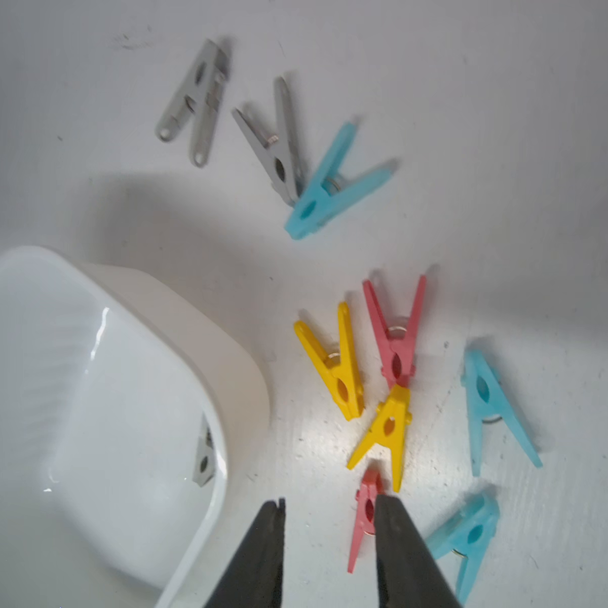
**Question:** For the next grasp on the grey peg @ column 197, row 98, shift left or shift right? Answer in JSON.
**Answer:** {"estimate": "left"}

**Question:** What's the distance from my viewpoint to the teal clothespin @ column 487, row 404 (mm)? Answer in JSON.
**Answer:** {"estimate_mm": 157}

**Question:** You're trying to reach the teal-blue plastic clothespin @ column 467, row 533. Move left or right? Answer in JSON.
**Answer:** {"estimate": "right"}

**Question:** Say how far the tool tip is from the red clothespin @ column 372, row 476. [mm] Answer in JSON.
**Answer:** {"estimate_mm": 93}

